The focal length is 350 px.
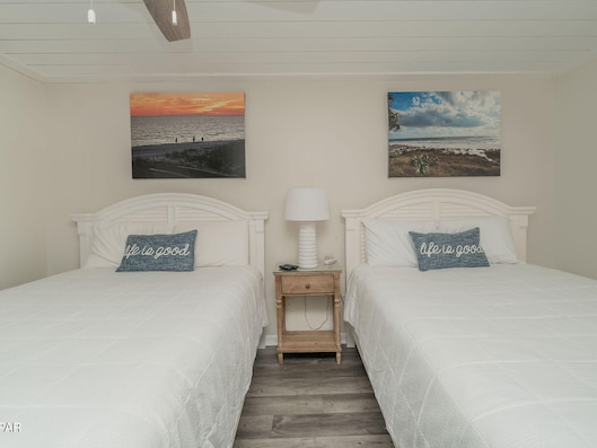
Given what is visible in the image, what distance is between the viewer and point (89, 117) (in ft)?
9.66

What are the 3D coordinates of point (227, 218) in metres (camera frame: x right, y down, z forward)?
(-0.57, -0.05, 2.87)

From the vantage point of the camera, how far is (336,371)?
2.42m

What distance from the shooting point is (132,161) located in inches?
115

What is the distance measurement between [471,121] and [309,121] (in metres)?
1.34

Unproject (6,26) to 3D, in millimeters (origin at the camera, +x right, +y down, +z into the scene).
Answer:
(-1658, -1122, 2049)

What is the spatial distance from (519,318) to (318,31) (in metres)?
1.84

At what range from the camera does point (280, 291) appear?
2.56 metres

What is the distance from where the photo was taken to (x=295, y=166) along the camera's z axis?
2928 millimetres

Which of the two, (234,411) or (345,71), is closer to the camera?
(234,411)

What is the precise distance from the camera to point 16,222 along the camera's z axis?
2.69 metres

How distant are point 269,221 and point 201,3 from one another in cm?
160

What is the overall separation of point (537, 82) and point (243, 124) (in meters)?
2.49

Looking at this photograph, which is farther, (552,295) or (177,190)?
(177,190)

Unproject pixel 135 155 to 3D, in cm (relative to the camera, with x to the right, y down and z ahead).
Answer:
(-133, -56, 293)

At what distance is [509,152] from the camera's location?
115 inches

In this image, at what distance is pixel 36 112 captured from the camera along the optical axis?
9.49ft

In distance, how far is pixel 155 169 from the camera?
2.93 meters

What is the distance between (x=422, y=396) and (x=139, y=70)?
2.83 meters

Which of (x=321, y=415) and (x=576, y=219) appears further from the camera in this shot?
(x=576, y=219)

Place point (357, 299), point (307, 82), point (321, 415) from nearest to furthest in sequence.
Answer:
1. point (321, 415)
2. point (357, 299)
3. point (307, 82)

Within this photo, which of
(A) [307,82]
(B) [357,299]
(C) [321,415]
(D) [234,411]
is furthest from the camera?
(A) [307,82]

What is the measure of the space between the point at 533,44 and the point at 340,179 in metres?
1.59
